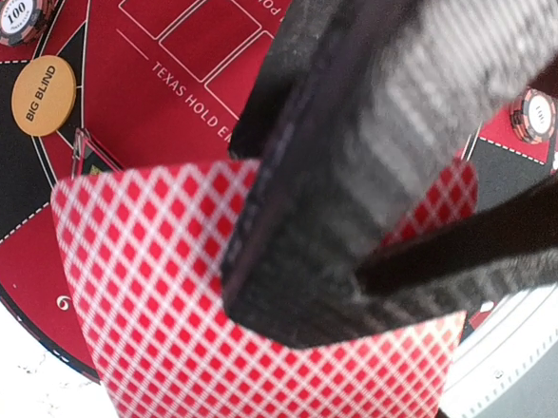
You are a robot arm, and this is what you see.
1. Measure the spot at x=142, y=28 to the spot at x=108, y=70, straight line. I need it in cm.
3.0 cm.
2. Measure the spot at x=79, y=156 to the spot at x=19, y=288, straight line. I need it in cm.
11.3 cm.
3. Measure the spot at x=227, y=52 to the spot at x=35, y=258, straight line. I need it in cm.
17.7 cm.
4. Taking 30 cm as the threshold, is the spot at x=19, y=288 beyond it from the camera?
No.
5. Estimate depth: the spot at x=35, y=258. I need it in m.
0.170 m.
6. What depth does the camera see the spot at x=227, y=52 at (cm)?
15.7 cm.
